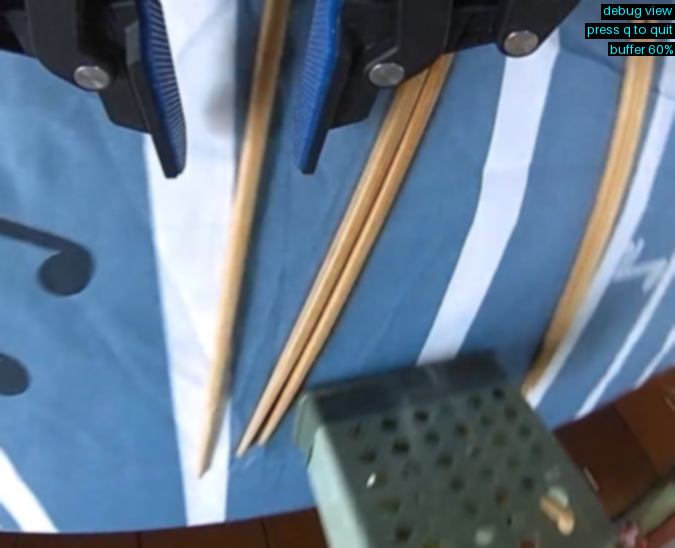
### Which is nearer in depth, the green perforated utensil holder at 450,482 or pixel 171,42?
Pixel 171,42 is closer.

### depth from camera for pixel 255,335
19.2 centimetres.

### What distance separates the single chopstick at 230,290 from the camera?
Maybe 17.0 centimetres.

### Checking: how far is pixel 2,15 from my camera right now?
Approximately 5.4 centimetres.

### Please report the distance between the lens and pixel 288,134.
Approximately 14.3 centimetres.

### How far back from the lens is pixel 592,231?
Approximately 23.4 centimetres.

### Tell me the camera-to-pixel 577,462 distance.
Approximately 145.8 centimetres.

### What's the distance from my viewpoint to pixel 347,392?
It's roughly 23.1 centimetres from the lens.

